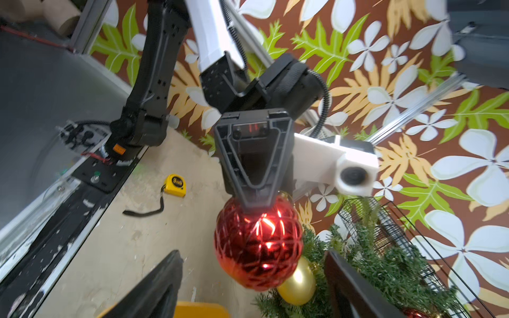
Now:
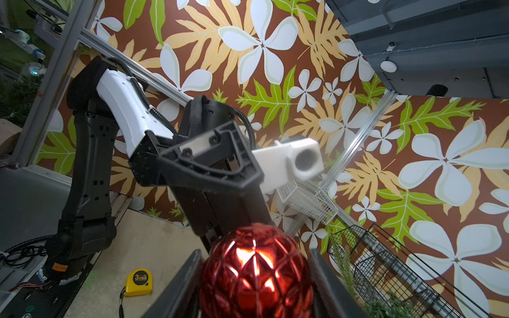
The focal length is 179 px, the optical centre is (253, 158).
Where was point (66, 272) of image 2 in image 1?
[122, 155]
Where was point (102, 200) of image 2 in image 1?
[161, 102]
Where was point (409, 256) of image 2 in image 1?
[416, 237]
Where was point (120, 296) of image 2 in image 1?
[161, 190]
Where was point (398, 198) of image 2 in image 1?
[423, 185]
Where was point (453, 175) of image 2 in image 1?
[495, 177]
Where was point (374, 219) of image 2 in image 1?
[391, 199]
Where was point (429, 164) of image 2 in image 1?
[473, 161]
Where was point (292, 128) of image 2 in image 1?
[338, 88]
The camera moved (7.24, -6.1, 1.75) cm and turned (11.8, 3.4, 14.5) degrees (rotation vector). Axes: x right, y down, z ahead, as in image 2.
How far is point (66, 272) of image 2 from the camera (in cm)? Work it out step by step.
Same point in image 1: (122, 155)
Lens distortion: small, but non-square pixels can throw off triangulation
Estimated depth ≈ 35.3 cm
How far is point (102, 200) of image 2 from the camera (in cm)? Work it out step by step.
Same point in image 1: (161, 102)
Lens distortion: small
Without the rotation = (161, 102) rotated by (-11.8, -3.4, -14.5) degrees = (143, 165)
Disparity in x = 143 - 102 = 41 px
Pixels from centre = 143 - 253 = -110 px
Depth = (focal length * move right - pixels from centre * move ahead) / disparity = (179 * 7.24 - (-110) * 1.75) / 41 = (1295.96 - (-192.5)) / 41 = 1488.46 / 41 = 36.3 cm
